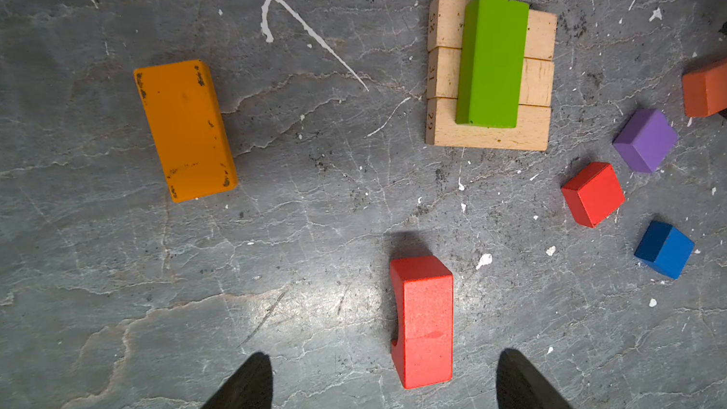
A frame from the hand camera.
Q: Which way should the gripper move sideways to bump into the green block at pixel <497, 17>, right or left, from the camera's view?
A: Right
Q: Suppose the picture is spun 180°: on which side of the orange block at pixel <175, 87> does the orange-red block at pixel <423, 279> land, left or right?
A: Left
Q: Which direction, left or right in the image, do you nudge the green block at pixel <497, 17> to move it farther from the orange block at pixel <175, 87>?
A: Right
Q: A horizontal line sweeps up the photo from the bottom edge. Which of the green block at pixel <497, 17> or the orange-red block at pixel <423, 279> does it touch first?
A: The orange-red block
